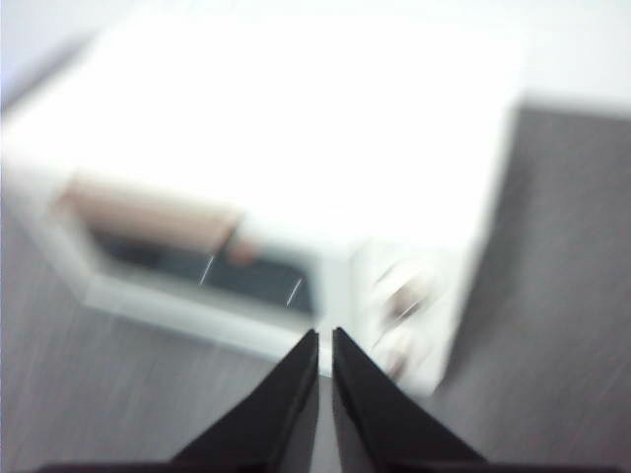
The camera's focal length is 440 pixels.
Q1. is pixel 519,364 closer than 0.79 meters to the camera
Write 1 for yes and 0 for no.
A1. 1

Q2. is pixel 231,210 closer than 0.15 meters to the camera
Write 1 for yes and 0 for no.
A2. 0

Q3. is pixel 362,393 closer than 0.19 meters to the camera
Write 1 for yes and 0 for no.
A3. 1

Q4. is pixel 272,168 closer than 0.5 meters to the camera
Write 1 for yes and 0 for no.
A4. 1

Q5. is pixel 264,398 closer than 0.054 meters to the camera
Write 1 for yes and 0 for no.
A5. 0

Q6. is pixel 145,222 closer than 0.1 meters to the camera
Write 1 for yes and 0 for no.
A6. 0

